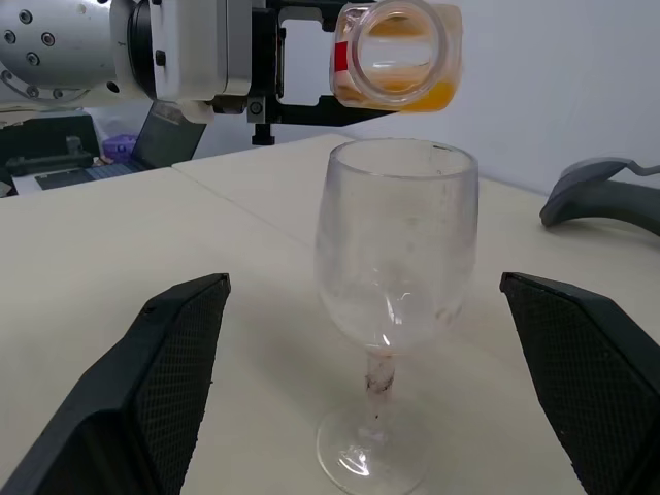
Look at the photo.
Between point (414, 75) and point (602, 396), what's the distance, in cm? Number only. 12.5
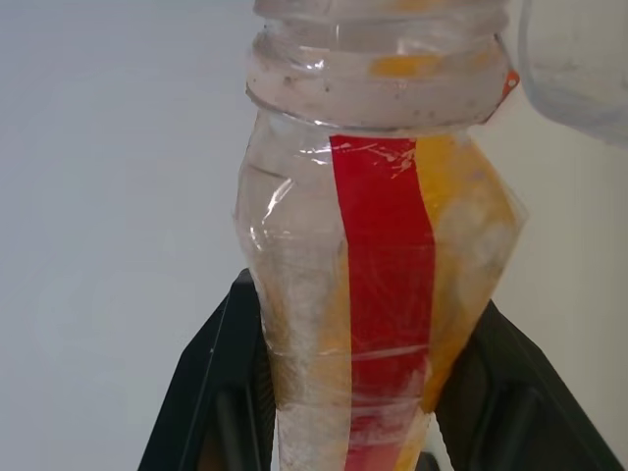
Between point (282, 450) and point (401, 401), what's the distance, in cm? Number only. 3.3
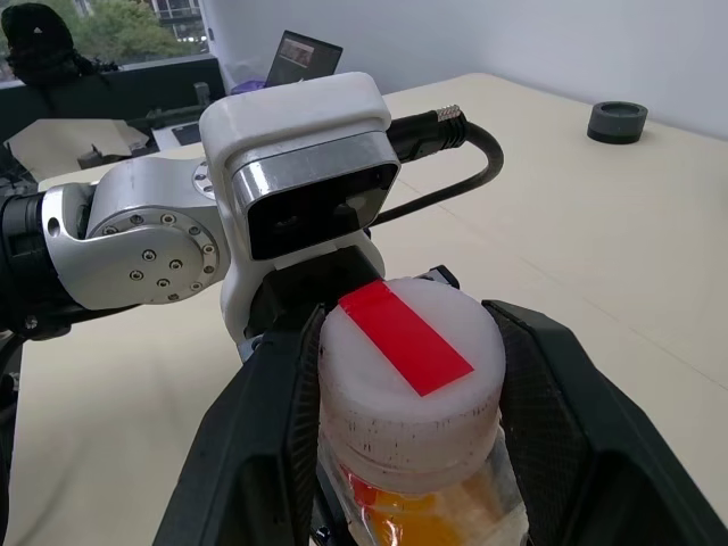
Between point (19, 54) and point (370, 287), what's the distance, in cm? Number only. 146.2
